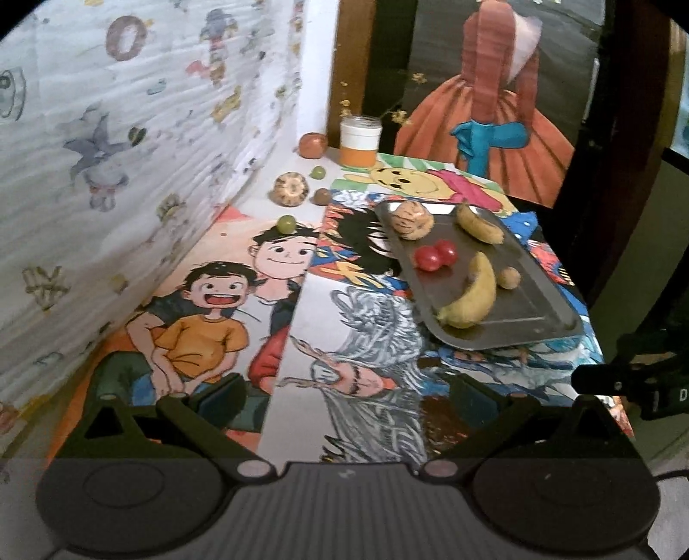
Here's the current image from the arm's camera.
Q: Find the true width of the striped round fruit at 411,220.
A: 4.9 cm
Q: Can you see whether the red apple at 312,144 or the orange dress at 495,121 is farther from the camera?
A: The orange dress
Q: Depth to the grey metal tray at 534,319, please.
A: 31.7 cm
